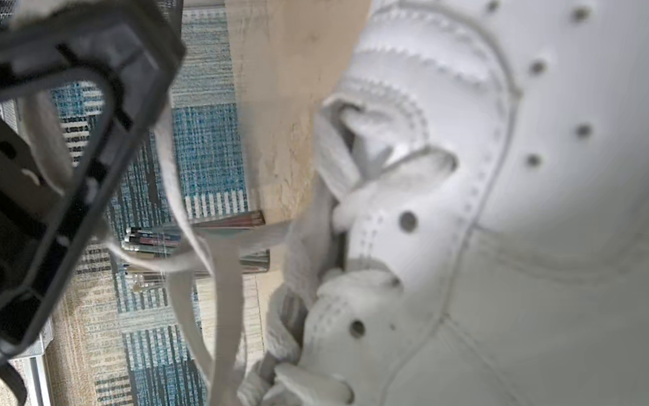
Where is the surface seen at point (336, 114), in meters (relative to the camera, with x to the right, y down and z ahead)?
(0.002, -0.017, 0.092)

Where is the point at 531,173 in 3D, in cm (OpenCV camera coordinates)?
(3.0, -0.4, 7.0)

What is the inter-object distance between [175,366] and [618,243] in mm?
767

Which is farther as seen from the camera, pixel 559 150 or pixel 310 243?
pixel 310 243

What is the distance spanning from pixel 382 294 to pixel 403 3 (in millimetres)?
50

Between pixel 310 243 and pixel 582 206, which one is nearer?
pixel 582 206

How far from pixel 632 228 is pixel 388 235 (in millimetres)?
35

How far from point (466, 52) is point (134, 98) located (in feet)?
0.197

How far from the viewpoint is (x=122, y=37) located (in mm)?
76

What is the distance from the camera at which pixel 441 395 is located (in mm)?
80

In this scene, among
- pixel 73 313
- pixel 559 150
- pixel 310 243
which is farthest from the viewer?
pixel 73 313

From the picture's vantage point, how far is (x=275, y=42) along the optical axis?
42.1cm

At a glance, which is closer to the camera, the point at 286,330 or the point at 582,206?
the point at 582,206

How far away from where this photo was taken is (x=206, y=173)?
73.1 centimetres

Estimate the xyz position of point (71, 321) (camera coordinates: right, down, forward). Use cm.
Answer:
(-43.9, 19.0, 65.0)

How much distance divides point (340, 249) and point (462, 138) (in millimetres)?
33

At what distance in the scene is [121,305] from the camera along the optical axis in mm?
679

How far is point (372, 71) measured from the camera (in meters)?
0.085

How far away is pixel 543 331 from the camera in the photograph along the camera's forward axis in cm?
7.3

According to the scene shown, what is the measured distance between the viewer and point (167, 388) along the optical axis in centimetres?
70.6

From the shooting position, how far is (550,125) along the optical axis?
6.8 cm

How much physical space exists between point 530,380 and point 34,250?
111 millimetres

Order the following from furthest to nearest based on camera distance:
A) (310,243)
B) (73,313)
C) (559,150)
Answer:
(73,313) > (310,243) > (559,150)
